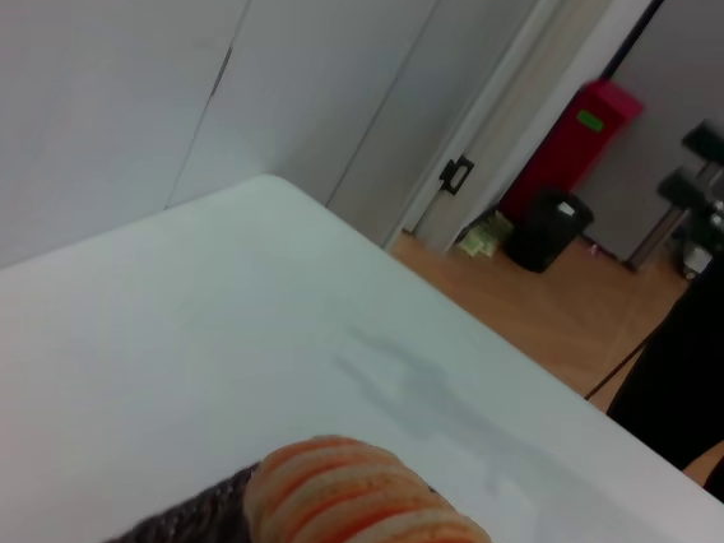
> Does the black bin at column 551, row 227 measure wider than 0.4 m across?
No
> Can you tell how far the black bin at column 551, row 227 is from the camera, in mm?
Maybe 2550 mm.
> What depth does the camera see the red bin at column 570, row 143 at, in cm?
262 cm, roughly.
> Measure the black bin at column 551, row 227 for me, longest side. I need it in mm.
I'd guess 288 mm.
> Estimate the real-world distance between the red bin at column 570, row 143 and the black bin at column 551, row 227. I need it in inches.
Just about 12 in.
